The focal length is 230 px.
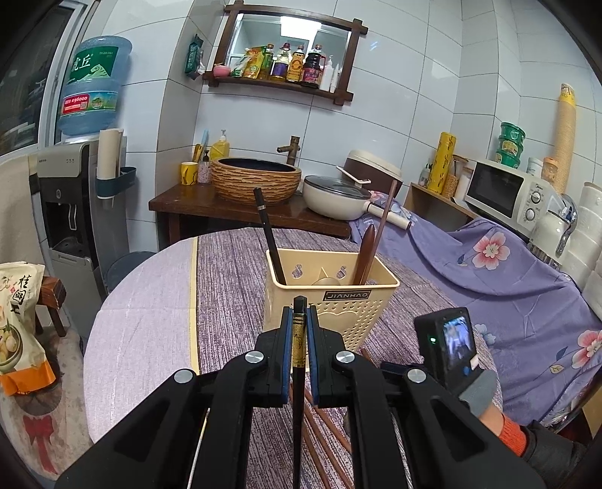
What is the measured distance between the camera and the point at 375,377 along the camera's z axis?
64mm

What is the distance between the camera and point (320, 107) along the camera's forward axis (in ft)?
3.332

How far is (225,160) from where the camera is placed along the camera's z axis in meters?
0.941

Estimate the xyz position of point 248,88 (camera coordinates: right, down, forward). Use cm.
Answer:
(-26.8, -83.6, 93.3)

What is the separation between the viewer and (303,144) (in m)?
1.108

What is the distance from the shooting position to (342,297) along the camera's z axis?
0.222 m

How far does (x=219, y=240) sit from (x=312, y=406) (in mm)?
423

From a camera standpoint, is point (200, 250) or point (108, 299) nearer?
point (108, 299)

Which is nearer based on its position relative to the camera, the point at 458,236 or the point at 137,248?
the point at 458,236

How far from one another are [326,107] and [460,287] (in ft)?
3.393

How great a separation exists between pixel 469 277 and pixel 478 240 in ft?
0.563

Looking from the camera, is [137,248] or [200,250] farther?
[137,248]

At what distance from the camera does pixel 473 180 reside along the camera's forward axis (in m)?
0.846

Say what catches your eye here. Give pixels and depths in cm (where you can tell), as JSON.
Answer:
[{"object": "black chopstick", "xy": [269, 241], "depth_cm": 24.3}, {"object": "brown chopstick", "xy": [385, 211], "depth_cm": 28.9}, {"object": "water dispenser", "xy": [72, 211]}, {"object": "round table", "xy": [143, 301], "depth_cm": 31.8}, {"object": "cream perforated holder", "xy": [331, 297], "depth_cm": 21.9}, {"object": "floral sheet", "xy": [508, 271]}]

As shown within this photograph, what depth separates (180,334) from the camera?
28.9 cm

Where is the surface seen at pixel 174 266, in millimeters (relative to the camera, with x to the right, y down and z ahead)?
(-255, 27, 416)

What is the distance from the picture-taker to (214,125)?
1.003 meters

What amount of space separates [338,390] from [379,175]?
105.4 cm
